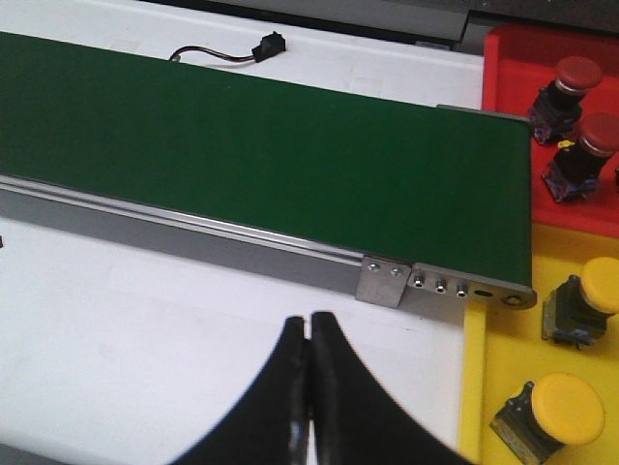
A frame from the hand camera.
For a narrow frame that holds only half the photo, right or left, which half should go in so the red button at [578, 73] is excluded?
left
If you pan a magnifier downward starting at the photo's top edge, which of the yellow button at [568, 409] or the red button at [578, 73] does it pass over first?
the red button
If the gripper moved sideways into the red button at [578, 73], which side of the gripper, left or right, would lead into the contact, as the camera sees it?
right
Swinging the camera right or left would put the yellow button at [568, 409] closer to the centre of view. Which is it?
right
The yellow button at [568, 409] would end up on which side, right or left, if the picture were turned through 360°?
right
